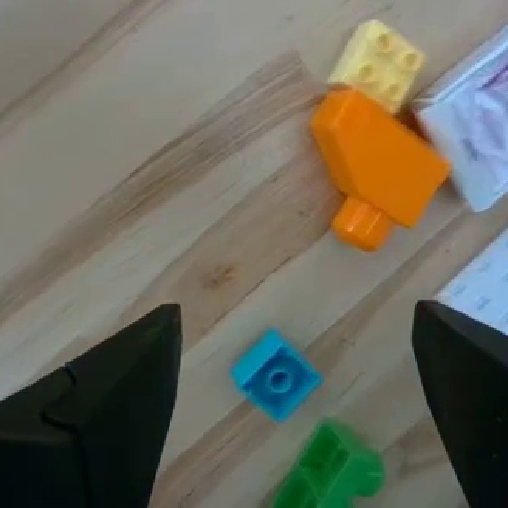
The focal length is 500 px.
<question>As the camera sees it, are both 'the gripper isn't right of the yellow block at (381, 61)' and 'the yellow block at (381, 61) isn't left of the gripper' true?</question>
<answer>Yes</answer>
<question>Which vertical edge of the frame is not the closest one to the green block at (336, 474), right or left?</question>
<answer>Left</answer>
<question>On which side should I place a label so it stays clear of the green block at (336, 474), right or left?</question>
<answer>Left</answer>
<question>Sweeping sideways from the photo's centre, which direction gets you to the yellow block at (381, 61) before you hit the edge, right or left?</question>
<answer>Right</answer>
